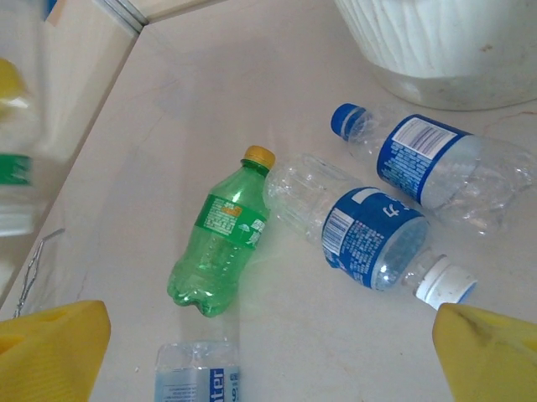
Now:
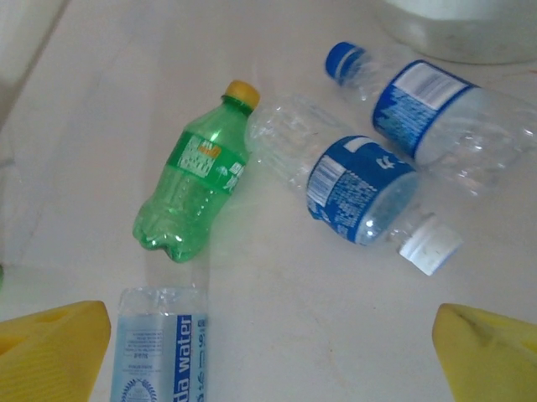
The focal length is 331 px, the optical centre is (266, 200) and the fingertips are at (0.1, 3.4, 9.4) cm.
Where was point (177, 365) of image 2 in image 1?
out of view
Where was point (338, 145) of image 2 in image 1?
[346, 197]
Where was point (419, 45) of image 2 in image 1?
[415, 99]
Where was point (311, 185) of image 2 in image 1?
[325, 236]
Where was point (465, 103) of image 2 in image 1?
[458, 150]
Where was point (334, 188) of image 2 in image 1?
[345, 237]
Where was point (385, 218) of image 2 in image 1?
[399, 262]
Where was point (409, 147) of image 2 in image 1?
[414, 194]
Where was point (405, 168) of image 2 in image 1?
[410, 214]
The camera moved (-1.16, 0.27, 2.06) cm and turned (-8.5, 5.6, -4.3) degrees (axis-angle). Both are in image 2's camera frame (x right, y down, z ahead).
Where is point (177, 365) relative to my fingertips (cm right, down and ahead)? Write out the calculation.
Match in image 1: out of view, so can't triangulate
Depth by eye ≈ 22.8 cm
Right of the camera ≈ -6.2 cm
Down from the camera ≈ 11.5 cm
From the fingertips = (right, down, depth) - fingertips = (-6.2, 11.5, 22.8) - (0.1, 3.4, 9.4) = (-6.3, 8.1, 13.4) cm
Is that point where the fingertips would close? no
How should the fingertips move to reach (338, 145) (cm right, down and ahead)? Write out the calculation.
Match in image 1: (346, 197)
Lens distortion: small
With the camera's turn undone = (346, 197) rotated by (8.5, -5.6, 4.3) degrees = (315, 153)
Disparity in x = 315 - 338 = -23 px
Pixels from centre = 315 - 266 = 49 px
Depth = (focal length · move right - pixels from centre · move ahead) / disparity = (331 · (-1.16) - 49 · 2.06) / (-23) = (-383.96 - 100.94) / (-23) = -484.9 / (-23) = 21.1 cm
Right of the camera = (x - centre x) · depth / focal length = (338 - 266) · 21.1 / 331 = 4.6 cm
Down from the camera = (y - centre y) · depth / focal length = (145 - 200) · 21.1 / 331 = -3.5 cm
From the fingertips = (right, down, depth) - fingertips = (4.6, -3.5, 21.1) - (0.1, 3.4, 9.4) = (4.5, -6.9, 11.7) cm
Is that point where the fingertips would close? no
